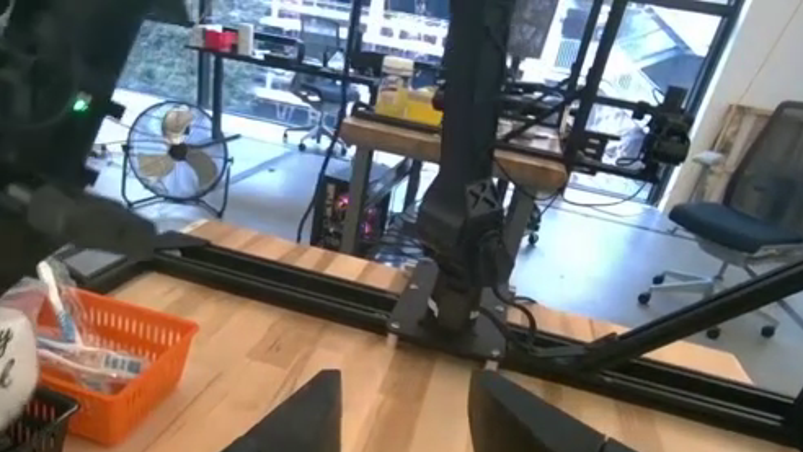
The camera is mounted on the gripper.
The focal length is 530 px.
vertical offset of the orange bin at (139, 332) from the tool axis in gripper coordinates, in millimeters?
Shift 127 mm down.
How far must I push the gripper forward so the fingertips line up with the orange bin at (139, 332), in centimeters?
Approximately 32.0 cm.
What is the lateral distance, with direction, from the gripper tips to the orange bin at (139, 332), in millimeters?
Should be 206 mm to the left.
